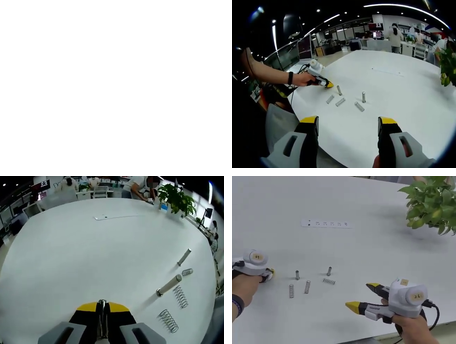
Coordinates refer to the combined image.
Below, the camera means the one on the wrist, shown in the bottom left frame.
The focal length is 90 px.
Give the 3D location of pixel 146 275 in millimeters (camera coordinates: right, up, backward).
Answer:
(72, -31, -164)

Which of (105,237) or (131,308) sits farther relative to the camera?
(105,237)

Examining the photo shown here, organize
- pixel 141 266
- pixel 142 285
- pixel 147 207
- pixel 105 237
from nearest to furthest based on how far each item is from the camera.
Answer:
pixel 142 285
pixel 141 266
pixel 105 237
pixel 147 207

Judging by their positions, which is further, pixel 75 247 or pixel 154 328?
pixel 75 247

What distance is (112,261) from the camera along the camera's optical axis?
180 mm

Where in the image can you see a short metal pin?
[103,321]

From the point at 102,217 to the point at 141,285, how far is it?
0.314 m

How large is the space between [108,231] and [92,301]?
0.212 m

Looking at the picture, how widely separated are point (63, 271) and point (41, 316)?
0.104 meters

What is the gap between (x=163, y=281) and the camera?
15.7 centimetres

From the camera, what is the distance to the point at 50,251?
0.186 metres

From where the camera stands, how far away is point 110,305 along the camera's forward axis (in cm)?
9.2

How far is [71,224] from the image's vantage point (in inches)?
11.20

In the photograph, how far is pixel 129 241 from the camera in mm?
234

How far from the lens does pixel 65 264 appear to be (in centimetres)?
16.4

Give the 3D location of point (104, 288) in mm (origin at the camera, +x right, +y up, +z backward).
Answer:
(-12, -48, -139)

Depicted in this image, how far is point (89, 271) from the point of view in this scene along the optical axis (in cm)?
15.9

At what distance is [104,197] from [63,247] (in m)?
2.942
